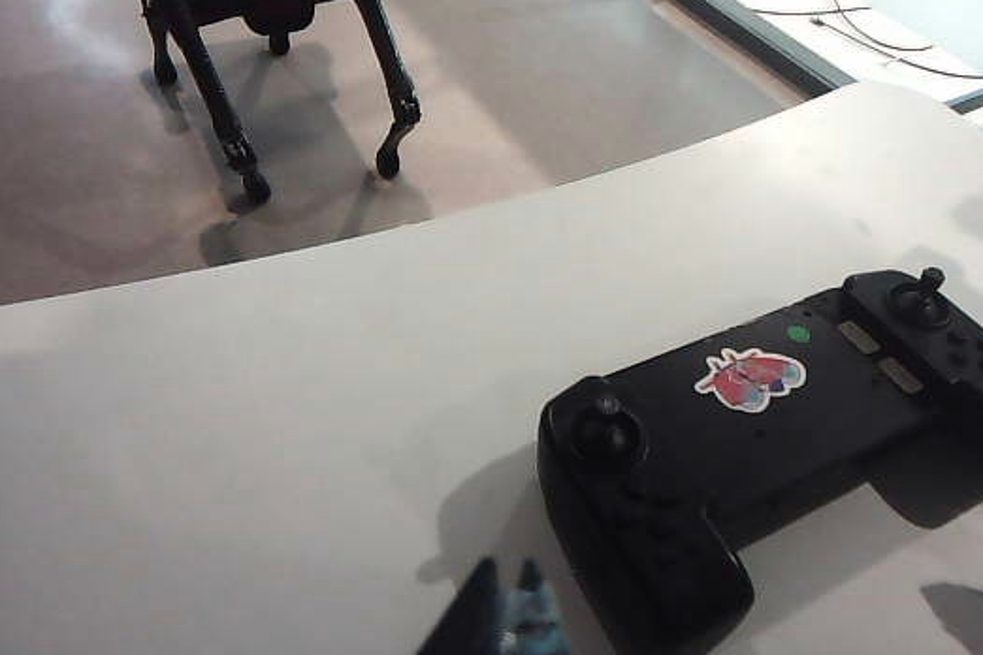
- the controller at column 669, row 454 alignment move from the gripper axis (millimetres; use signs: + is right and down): [39, 151]
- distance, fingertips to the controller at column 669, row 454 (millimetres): 245
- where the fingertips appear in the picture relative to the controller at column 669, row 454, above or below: below
